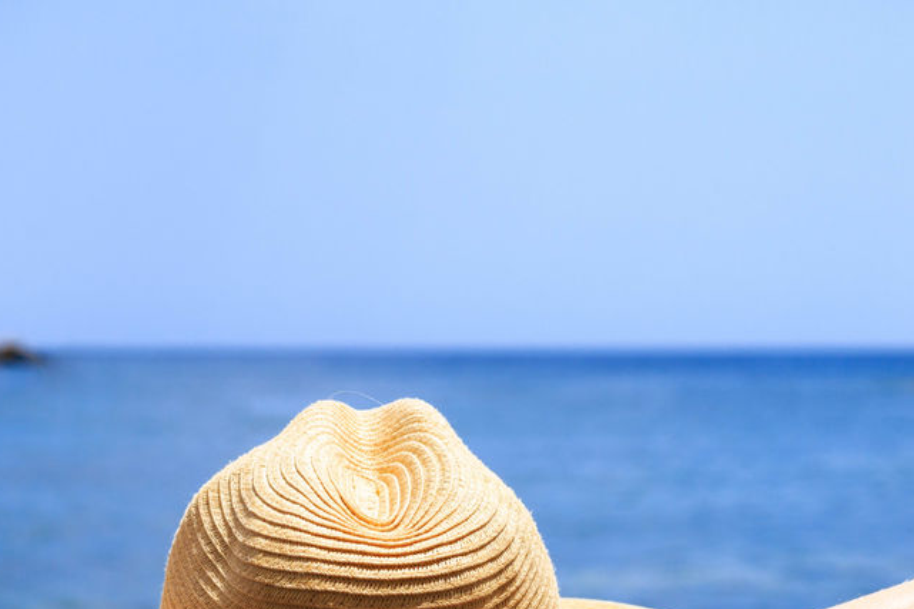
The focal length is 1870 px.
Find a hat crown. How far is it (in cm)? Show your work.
Position in the image: (360, 561)
Edges: (170, 565), (546, 554)
Apparent size = √((546 − 170)² + (565 − 554)²) = 376 px
Real size ≈ 16.5 cm
Distance = focal length × real size / apparent size = 1870 × 16.5 / 376 = 82.1 cm
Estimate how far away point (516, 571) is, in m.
0.82
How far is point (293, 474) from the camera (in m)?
0.84
